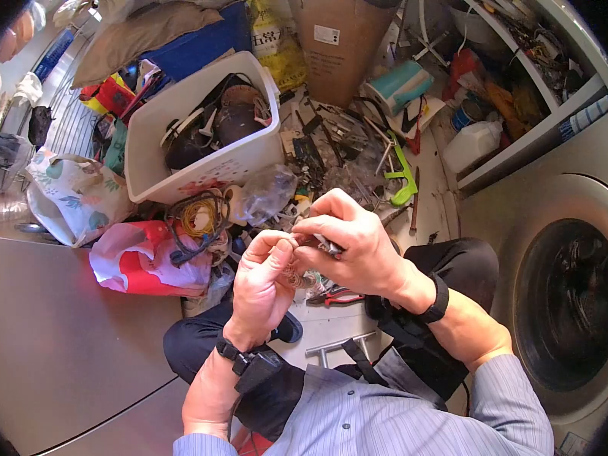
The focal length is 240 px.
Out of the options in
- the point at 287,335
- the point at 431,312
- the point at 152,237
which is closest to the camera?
the point at 431,312

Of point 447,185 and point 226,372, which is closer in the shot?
point 226,372

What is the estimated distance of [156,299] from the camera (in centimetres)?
70.3

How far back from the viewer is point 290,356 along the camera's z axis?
745 mm

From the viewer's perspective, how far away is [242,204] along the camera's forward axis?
2.131 ft

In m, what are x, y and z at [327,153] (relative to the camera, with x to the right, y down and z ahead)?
(0.086, -0.270, 0.815)

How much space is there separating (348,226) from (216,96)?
2.565 feet

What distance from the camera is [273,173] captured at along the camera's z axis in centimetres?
74.4

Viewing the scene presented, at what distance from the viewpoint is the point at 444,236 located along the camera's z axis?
0.736 meters

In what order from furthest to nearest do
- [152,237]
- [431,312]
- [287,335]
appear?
[287,335]
[152,237]
[431,312]

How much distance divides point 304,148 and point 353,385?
2.546 feet

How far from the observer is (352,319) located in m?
0.760

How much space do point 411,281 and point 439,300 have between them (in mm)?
48

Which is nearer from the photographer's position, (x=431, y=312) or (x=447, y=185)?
(x=431, y=312)

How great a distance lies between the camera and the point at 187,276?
1.911 ft

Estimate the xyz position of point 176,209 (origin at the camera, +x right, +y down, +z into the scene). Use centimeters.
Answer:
(-45.1, -6.8, 74.0)

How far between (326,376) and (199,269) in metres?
0.464

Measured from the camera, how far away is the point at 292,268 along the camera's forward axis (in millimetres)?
284

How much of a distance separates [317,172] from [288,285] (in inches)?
22.08

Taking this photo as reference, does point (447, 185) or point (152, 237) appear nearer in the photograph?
point (152, 237)

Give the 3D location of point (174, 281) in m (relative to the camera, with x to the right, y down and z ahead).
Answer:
(-0.329, 0.133, 0.519)

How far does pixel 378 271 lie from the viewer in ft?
0.763

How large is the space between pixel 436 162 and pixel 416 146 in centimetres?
11.2
